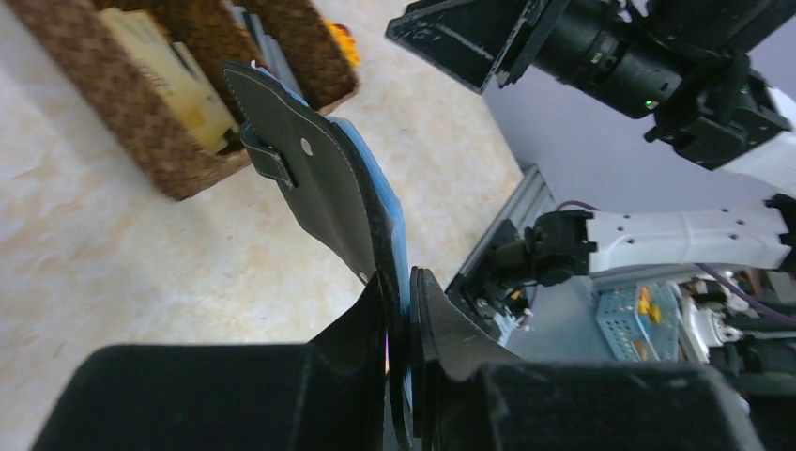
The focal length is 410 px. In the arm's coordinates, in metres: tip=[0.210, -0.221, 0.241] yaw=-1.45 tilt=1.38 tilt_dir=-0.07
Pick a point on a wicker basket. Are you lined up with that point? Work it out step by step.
Wicker basket: pixel (183, 168)
Spot straight below the gripper: (196, 345)
Gap right in the image ≈ -0.049 m
Gap up in the image ≈ 0.107 m
Image right, in the arm's axes = (cos(yaw), sin(yaw)) = (cos(-1.45), sin(-1.45)) = (0.121, -0.993)
Image up, in the arm's axes = (-sin(yaw), cos(yaw)) = (0.993, 0.121)
Move = gap right × image right + gap up × image up = -0.049 × (0.121, -0.993) + 0.107 × (0.993, 0.121) = (0.100, 0.062) m
Target = tip + move = (0.210, -0.221) + (0.100, 0.062) = (0.310, -0.159) m
Distance to move = √(0.100² + 0.062²) = 0.118 m
Lined up (within 0.02 m)? 0.118 ≥ 0.02, so no
